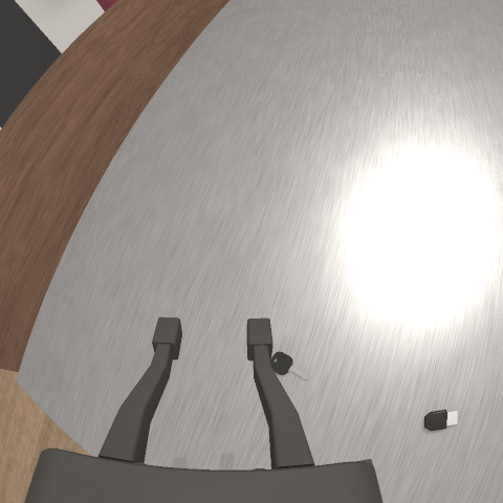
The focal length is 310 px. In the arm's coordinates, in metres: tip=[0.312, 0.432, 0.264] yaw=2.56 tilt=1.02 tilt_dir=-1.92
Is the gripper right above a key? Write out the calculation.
Key: at (285, 365)
Going straight down, the gripper lands at: (286, 357)
Error right in the picture ≈ -0.002 m
Error up in the picture ≈ -0.008 m
Picture right, in the arm's axes = (cos(yaw), sin(yaw)) = (cos(2.56), sin(2.56)) = (-0.836, 0.549)
Picture up, in the arm's axes = (-sin(yaw), cos(yaw)) = (-0.549, -0.836)
Move = error right · picture right + error up · picture up = -0.002 · (-0.836, 0.549) + (-0.008) · (-0.549, -0.836) = (0.006, 0.006) m
New position = tip + move = (0.312, 0.432) + (0.006, 0.006) = (0.318, 0.438) m
Length of the move = √(0.006² + 0.006²) = 0.008 m
Lined up (within 0.02 m)? 0.008 < 0.02, so yes
